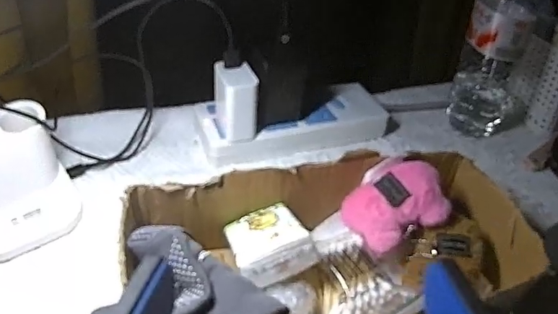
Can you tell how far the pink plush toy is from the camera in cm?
29.4 centimeters.
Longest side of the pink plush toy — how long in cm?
7.2 centimeters.
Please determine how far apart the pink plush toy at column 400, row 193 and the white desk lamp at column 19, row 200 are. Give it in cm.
29.7 centimeters.
